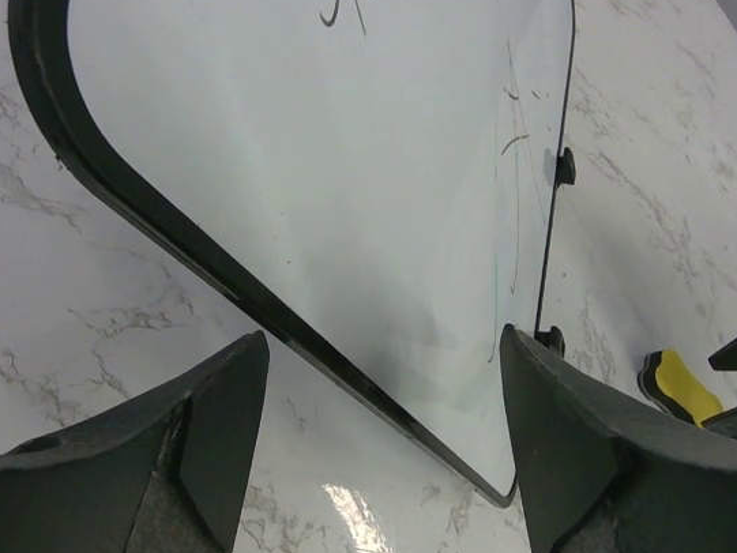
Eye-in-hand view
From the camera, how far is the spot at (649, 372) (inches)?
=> 15.0
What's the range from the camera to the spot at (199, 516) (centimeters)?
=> 10.1
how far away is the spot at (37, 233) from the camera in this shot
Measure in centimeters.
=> 25.0
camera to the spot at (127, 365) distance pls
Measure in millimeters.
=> 247
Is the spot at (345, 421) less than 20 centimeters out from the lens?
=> no
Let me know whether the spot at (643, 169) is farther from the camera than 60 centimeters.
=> no
